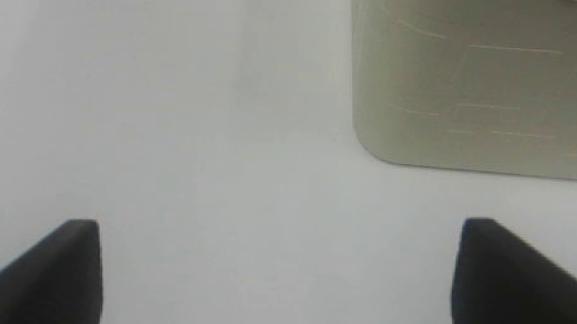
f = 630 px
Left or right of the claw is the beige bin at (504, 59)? right
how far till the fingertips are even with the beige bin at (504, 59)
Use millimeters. 205
